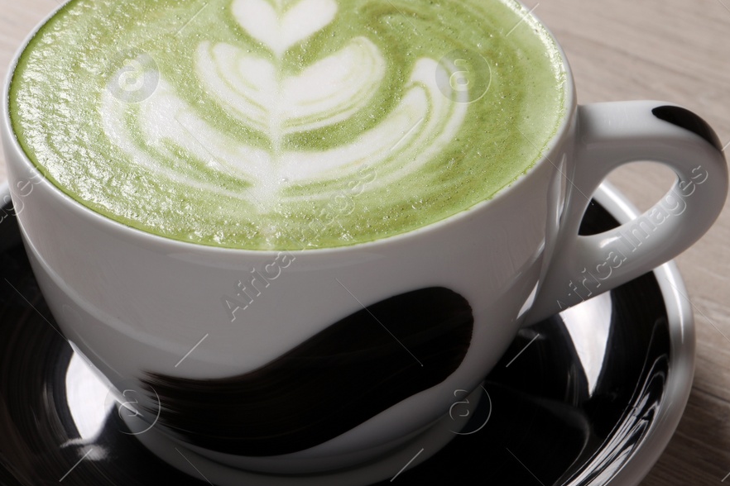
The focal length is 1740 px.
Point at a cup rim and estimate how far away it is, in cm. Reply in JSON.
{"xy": [271, 253], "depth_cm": 29.9}
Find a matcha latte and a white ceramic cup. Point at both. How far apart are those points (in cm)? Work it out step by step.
Matcha latte: pixel (288, 94), depth ≈ 34.0 cm
White ceramic cup: pixel (361, 294), depth ≈ 30.8 cm
Gap in the image plane ≈ 4.0 cm
Depth gap = 34.0 − 30.8 = 3.2 cm
Total distance = √(gap in the image plane² + depth gap²) = √(4.0² + 3.2²) = 5.1 cm
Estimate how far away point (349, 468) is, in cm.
34.6
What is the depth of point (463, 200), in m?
0.314
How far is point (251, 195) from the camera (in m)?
0.317
